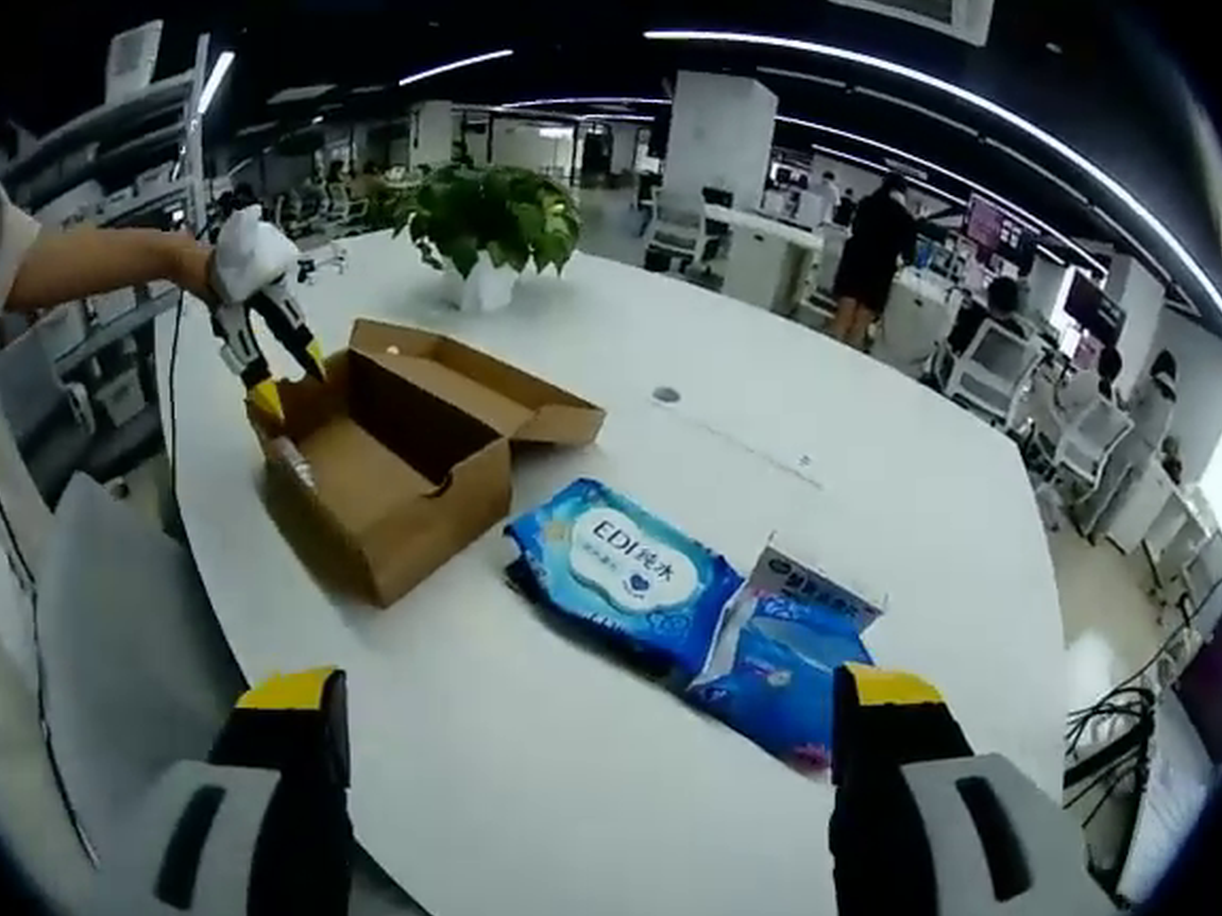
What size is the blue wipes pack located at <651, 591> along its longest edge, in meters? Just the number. 0.175
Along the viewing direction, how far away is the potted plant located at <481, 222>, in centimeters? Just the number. 67.0
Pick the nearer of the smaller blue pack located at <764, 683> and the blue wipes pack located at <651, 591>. smaller blue pack
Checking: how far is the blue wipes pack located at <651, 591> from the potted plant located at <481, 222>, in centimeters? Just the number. 67.3
